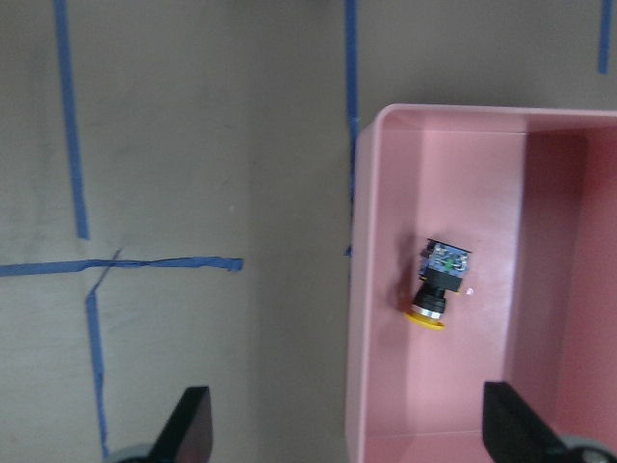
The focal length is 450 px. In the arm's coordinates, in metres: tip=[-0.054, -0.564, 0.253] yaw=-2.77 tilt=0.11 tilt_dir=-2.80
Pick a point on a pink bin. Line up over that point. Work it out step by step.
Pink bin: pixel (513, 185)
Going straight down, the gripper lands at: (296, 267)
Gap right in the picture ≈ 0.202 m
Gap up in the picture ≈ 0.070 m
Picture right, in the arm's axes = (cos(yaw), sin(yaw)) = (cos(-2.77), sin(-2.77)) = (-0.932, -0.363)
Picture up, in the arm's axes = (-sin(yaw), cos(yaw)) = (0.363, -0.932)
Move = gap right · picture right + gap up · picture up = 0.202 · (-0.932, -0.363) + 0.070 · (0.363, -0.932) = (-0.163, -0.139) m
New position = tip + move = (-0.054, -0.564) + (-0.163, -0.139) = (-0.217, -0.703) m
Length of the move = √((-0.163)² + (-0.139)²) = 0.214 m
Lined up before the move (within 0.02 m)? 0.214 ≥ 0.02, so no
